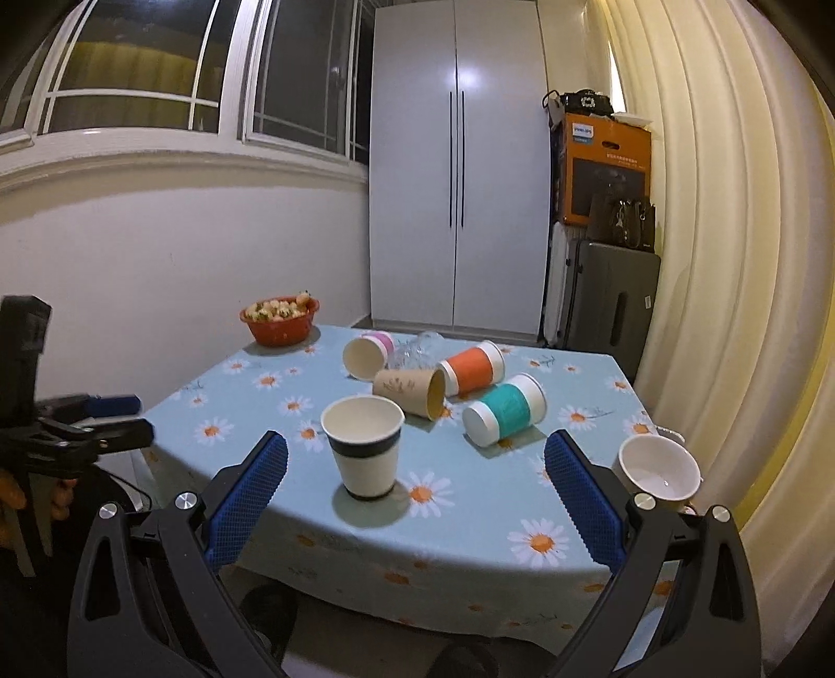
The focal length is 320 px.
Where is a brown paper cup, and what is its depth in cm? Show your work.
Pixel: (416, 389)
Edges: (408, 370), (408, 412)
Apparent span = 412 − 370 = 42 px
Real span ≈ 5.6 cm
Distance from the camera = focal length × real span ÷ apparent span = 320 × 5.6 ÷ 42 = 42.7 cm
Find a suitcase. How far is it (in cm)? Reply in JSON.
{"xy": [567, 239], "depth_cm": 133.4}
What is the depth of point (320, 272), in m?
1.410
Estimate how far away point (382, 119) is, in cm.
148.8
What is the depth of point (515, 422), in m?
0.363
